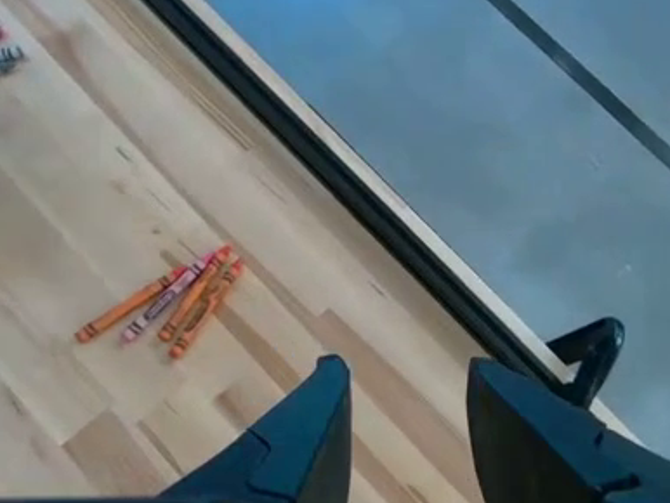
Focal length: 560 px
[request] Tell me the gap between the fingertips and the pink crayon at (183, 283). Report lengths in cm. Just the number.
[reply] 34.6
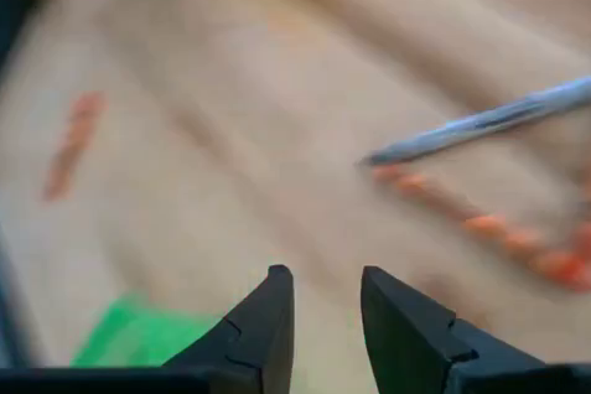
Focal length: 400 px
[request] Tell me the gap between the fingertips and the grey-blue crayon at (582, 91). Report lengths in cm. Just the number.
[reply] 11.9
